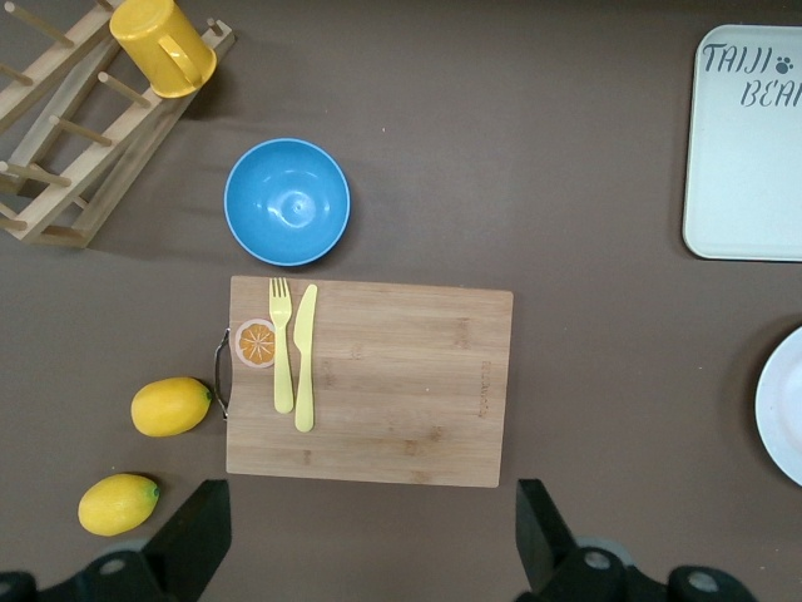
The arm's lateral step to align the jaws with the wooden cutting board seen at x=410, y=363 is 0.6 inches right.
The orange seen at x=255, y=341 lies at roughly 22.2 inches from the camera.
The arm's lateral step to align the jaws with the orange seen at x=255, y=341 is 6.5 inches left.
